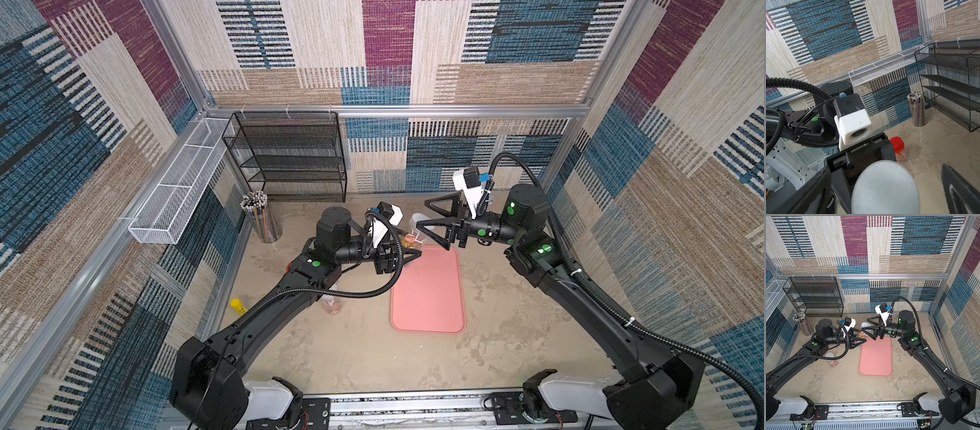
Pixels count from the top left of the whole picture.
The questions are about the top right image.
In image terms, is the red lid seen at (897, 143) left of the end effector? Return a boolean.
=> false
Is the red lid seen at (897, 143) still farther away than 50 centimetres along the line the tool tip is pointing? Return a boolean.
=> false
